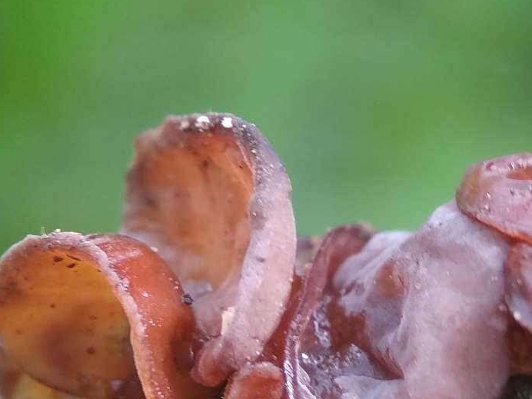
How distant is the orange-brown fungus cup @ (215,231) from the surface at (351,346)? Around 10 millimetres
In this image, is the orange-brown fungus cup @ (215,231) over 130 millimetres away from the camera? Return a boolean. False
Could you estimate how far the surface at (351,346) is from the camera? Around 64 millimetres
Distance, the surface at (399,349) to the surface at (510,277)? Around 6 millimetres
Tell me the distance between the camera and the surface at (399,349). Around 61 millimetres
